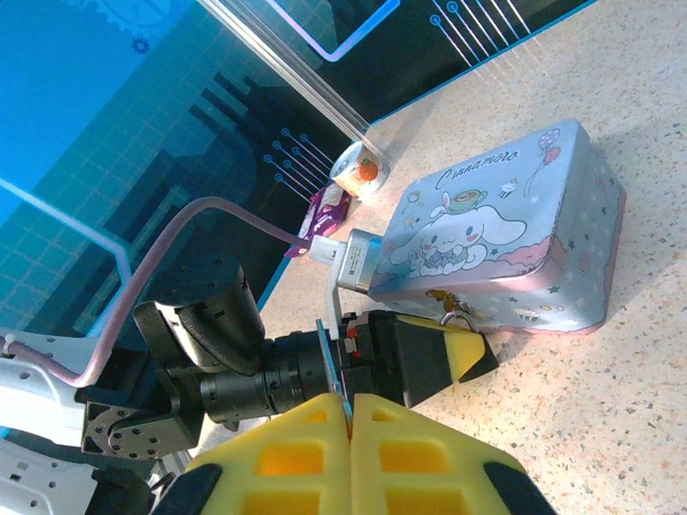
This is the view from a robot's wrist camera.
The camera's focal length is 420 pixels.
Report the depth value at the tin at (505, 215). Reply in plain English.

28.1cm.

The tin at (505, 215) and the padlock at (458, 318): distance? Reply in plain English.

About 7.9cm.

What distance is there between point (52, 177) and point (432, 349)? Reply in plain English.

That's roughly 69.2cm.

What distance separates the padlock at (458, 318) from the camera? Reply in plain English.

The depth is 30.3cm.

From this vantage point, how far off is point (661, 371)? Reply in plain English.

Close to 22.5cm.

Distance of point (643, 332) from the lens? Reply in plain English.

The depth is 24.4cm.

Need depth of point (481, 373) from the camera. Reply in plain English.

Around 30.5cm.

